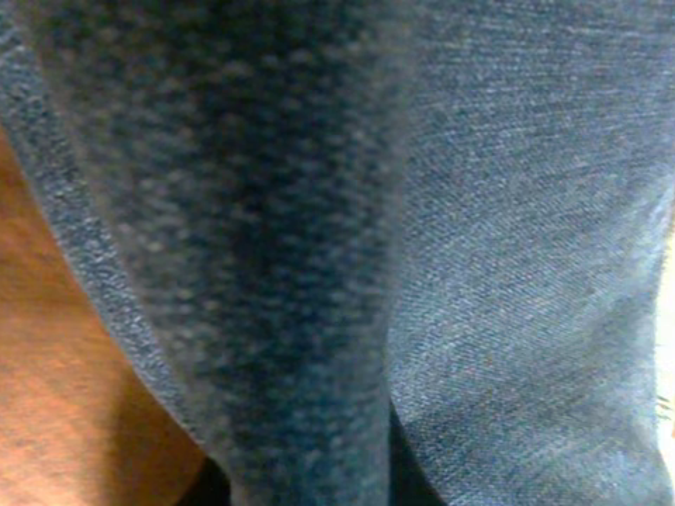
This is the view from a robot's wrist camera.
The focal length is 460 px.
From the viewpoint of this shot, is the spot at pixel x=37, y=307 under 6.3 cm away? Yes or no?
No
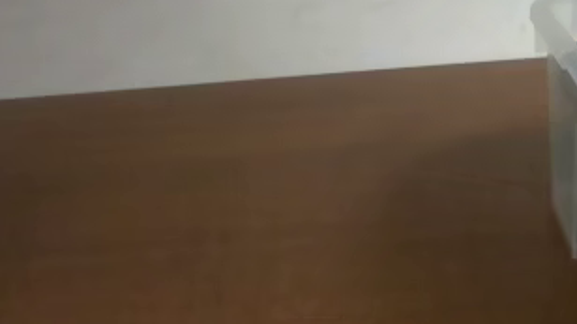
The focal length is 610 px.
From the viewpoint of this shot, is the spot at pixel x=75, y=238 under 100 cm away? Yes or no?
Yes
